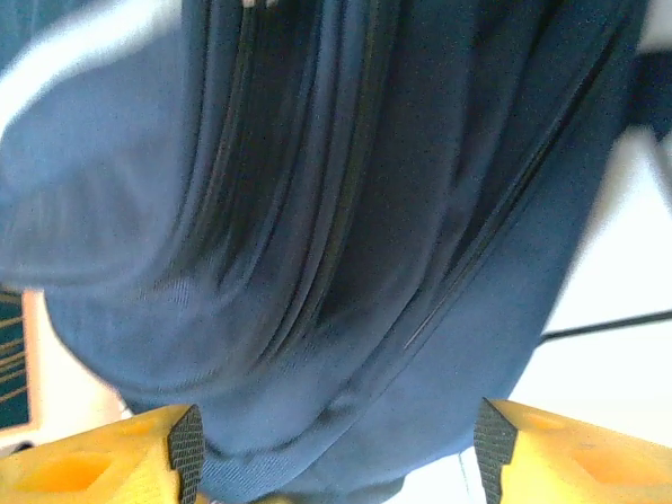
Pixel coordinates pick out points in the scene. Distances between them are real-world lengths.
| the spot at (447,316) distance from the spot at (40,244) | 5 inches |
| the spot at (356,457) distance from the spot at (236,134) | 5 inches |
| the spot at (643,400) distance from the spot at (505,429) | 3 inches |
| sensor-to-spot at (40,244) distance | 5 inches |
